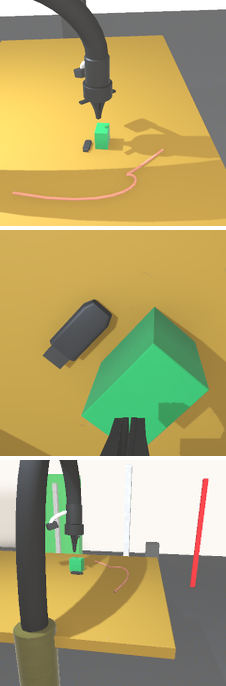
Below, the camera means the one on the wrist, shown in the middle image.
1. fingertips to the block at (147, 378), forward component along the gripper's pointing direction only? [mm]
28 millimetres ahead.
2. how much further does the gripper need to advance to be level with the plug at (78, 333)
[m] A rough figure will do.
0.07 metres ahead.
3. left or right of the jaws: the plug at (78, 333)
Going by the photo, left.
